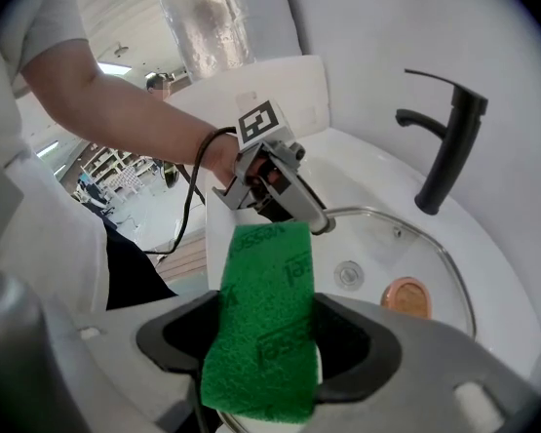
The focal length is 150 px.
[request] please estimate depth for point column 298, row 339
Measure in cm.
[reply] 8.6
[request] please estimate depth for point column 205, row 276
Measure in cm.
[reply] 109.4
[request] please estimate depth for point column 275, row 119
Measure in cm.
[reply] 15.9
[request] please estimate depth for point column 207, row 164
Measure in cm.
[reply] 22.2
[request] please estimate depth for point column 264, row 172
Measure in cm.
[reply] 18.5
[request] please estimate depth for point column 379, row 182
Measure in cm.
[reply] 23.6
